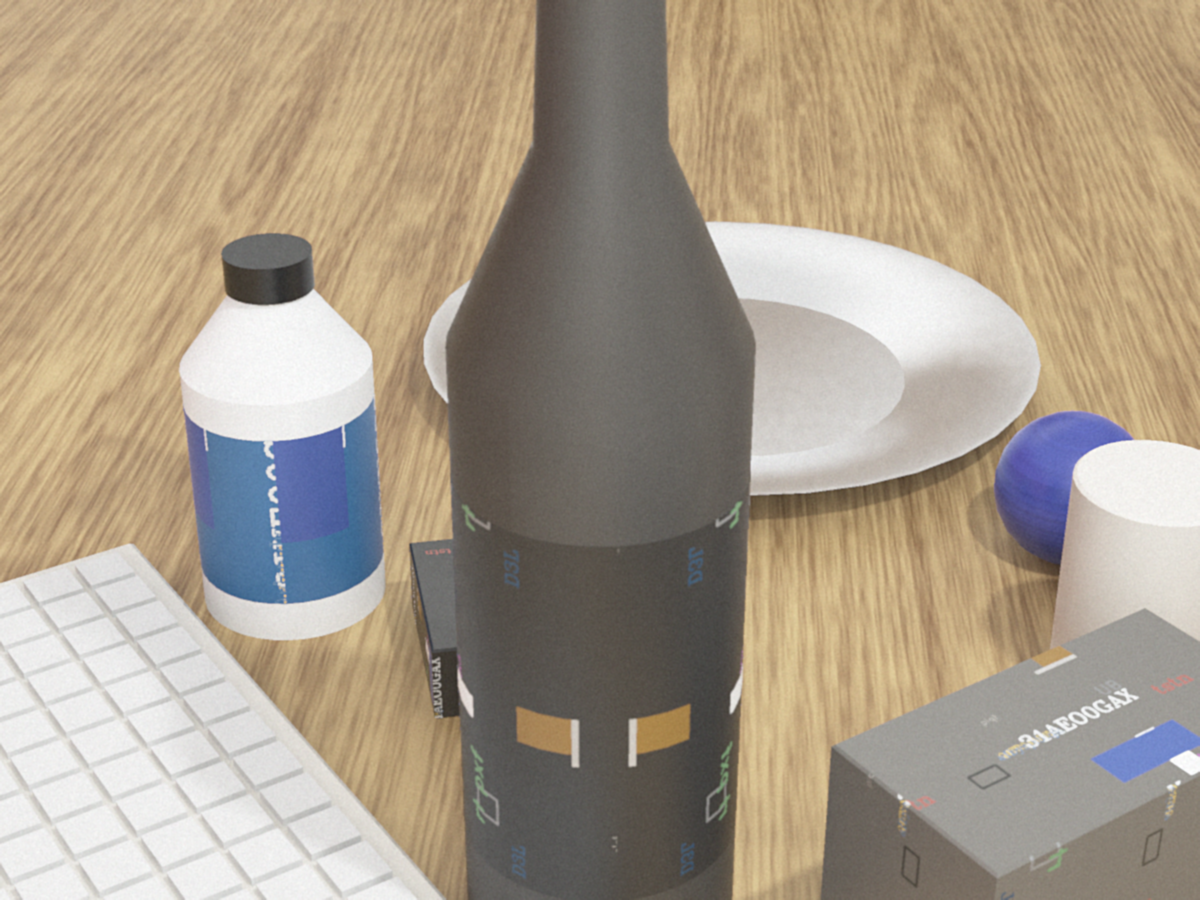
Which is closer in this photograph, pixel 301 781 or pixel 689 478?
pixel 689 478

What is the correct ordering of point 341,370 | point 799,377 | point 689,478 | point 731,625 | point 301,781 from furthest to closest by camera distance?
point 799,377 > point 341,370 > point 301,781 > point 731,625 > point 689,478

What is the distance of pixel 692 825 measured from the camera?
534 mm

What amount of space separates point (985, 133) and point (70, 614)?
2.142 feet

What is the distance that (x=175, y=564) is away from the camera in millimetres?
755

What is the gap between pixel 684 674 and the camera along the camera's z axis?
1.666ft

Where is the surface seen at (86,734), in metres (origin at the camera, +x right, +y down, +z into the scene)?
(-0.161, 0.089, 0.637)

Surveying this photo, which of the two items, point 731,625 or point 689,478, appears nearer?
point 689,478

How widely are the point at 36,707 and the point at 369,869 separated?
0.141 m

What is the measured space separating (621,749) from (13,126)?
780 mm

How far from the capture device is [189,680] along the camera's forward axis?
66.2 centimetres

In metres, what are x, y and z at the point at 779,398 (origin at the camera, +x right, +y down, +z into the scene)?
(0.076, -0.022, 0.863)

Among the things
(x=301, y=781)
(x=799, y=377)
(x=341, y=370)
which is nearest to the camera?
(x=301, y=781)

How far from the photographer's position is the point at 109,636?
68.4cm

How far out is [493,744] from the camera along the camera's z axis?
525 millimetres

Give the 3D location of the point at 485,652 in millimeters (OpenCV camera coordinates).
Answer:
(-29, 51, 513)

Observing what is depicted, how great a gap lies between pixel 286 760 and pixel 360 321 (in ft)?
1.145

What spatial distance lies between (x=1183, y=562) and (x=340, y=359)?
279 millimetres

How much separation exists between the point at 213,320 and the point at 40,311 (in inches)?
11.65

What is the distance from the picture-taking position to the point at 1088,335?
3.036 ft

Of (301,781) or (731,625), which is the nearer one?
(731,625)

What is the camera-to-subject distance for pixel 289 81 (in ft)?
4.042

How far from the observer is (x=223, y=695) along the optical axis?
2.148 feet
